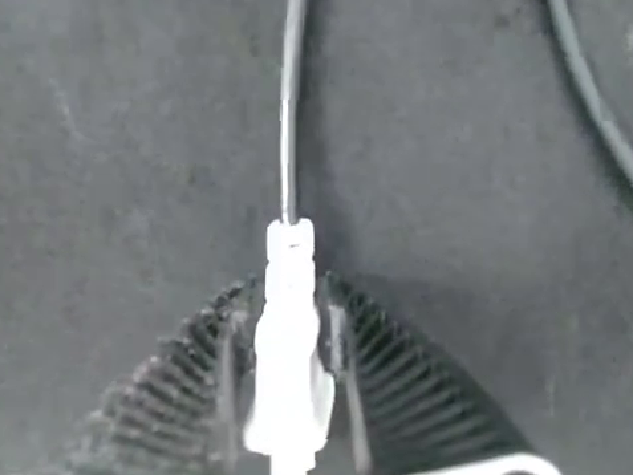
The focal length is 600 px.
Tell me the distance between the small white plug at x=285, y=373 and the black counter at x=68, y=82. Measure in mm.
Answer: 62
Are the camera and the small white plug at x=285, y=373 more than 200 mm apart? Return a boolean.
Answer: False
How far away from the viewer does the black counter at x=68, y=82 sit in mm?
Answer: 100
